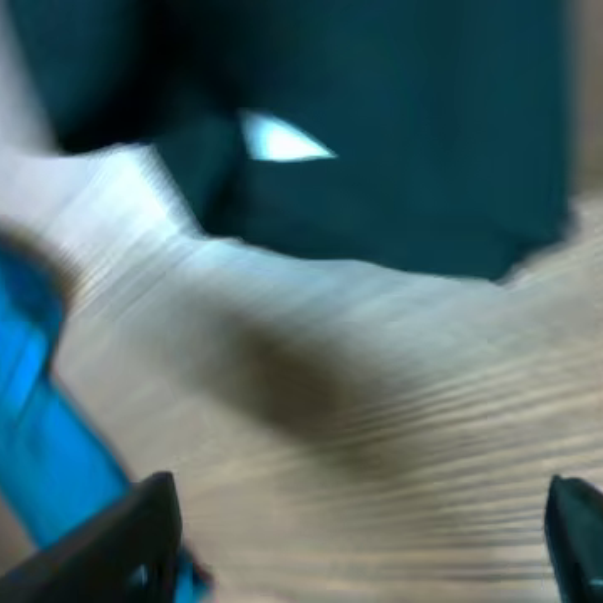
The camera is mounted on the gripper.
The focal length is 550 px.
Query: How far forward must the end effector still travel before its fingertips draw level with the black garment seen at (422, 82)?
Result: approx. 0.136 m
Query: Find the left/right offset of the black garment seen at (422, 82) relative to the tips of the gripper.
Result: 0.016 m right
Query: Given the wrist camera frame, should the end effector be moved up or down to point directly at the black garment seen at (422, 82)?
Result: up
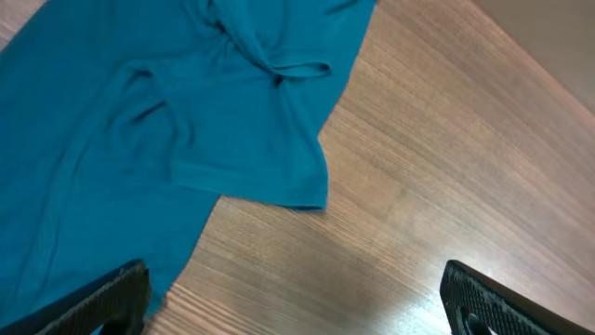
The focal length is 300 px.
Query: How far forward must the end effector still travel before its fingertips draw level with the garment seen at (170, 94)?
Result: approx. 0.218 m
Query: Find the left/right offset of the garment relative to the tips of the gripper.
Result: 0.122 m left
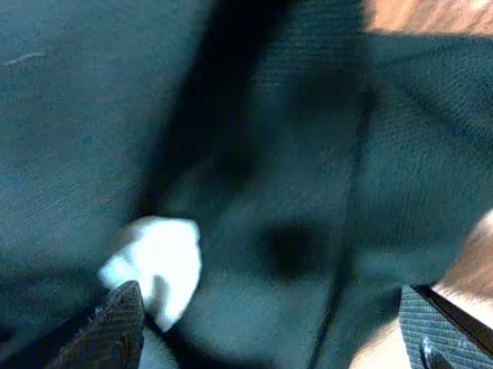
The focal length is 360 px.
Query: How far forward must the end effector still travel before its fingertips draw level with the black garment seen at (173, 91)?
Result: approx. 0.015 m
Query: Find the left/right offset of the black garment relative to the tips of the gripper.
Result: 0.026 m left
